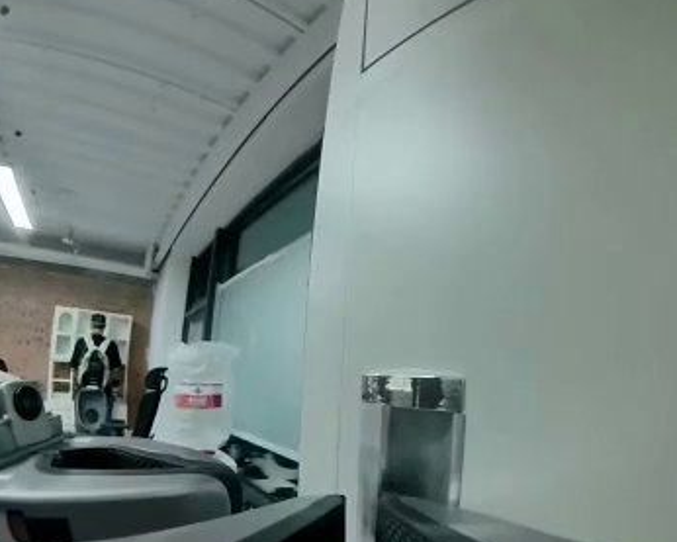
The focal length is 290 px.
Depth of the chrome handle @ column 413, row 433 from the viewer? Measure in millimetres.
Depth: 94 mm.
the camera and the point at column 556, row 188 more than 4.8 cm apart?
Yes.
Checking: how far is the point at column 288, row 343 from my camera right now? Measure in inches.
61.1 in.
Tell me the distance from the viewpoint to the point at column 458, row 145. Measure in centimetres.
Somewhere near 10.9 cm.
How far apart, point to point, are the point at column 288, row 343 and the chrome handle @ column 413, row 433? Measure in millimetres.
My estimate is 1524 mm.
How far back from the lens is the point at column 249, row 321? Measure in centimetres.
It's roughly 199.7 cm from the lens.
